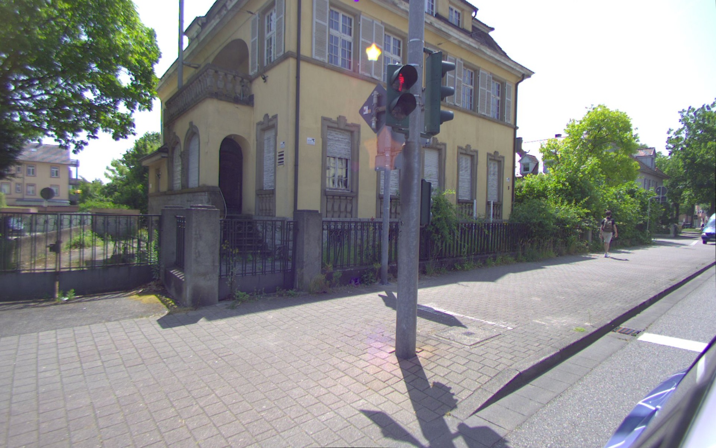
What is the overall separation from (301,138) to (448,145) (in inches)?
284

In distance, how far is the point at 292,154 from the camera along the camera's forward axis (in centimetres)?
1115

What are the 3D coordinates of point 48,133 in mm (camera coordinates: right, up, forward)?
(-14836, 4050, 18017)

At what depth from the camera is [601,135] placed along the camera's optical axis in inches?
1319

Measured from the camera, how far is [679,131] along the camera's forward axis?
41.2 metres

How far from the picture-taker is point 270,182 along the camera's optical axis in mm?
12437

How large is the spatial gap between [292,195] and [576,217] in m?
12.4

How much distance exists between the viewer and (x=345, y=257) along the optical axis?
31.7 ft

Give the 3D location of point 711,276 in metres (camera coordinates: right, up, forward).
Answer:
(10.31, -1.57, 10.65)

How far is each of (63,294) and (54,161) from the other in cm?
8363

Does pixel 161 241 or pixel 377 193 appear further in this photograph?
pixel 377 193

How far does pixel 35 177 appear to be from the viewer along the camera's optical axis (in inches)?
2721

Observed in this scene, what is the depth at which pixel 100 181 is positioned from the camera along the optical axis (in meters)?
46.5

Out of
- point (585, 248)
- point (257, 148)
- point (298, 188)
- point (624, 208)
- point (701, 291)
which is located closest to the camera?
point (701, 291)

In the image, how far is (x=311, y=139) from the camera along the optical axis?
37.9 ft

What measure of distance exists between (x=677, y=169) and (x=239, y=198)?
6074 cm

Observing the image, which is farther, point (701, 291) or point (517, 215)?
point (517, 215)

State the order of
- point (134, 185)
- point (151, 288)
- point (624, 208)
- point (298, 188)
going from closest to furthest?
point (151, 288) → point (298, 188) → point (624, 208) → point (134, 185)

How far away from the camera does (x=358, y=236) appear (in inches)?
307

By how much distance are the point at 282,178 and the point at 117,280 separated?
18.3ft

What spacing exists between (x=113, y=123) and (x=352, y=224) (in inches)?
565

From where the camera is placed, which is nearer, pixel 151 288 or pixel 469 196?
pixel 151 288

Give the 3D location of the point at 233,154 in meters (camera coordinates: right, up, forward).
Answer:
(-4.42, 2.31, 13.66)
